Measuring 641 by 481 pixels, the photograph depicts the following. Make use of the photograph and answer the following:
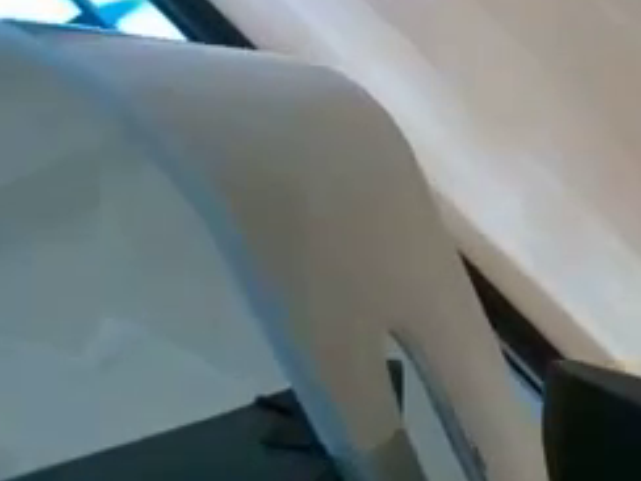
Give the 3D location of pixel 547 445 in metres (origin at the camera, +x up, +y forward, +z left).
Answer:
(-0.024, 0.099, -0.027)

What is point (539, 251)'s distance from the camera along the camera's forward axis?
0.40 meters

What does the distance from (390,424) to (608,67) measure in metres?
0.28

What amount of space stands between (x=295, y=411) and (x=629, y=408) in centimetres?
3.3

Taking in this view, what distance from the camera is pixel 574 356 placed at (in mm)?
413

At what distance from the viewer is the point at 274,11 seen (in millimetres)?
472

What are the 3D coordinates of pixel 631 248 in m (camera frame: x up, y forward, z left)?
(-0.003, 0.355, -0.134)

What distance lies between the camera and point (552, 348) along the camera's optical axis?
0.42m

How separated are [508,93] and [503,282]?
107mm

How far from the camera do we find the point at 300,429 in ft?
0.25

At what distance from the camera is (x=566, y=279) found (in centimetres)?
39.4

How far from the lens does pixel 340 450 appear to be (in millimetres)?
75

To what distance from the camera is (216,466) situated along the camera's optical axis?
0.06 m

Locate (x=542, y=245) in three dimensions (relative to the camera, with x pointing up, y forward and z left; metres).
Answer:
(-0.002, 0.396, -0.106)

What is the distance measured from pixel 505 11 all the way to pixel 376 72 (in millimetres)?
93

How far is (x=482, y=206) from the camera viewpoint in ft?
1.36
